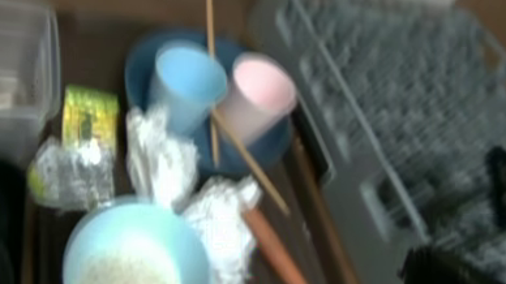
Prompt: To grab the white tissue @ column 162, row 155, should the gripper head left or right in the camera's view?
Response: left

Prompt: Suppose each object is pasted where the other one was. Is the pinkish cup now to the left or right of the white tissue?
Response: left

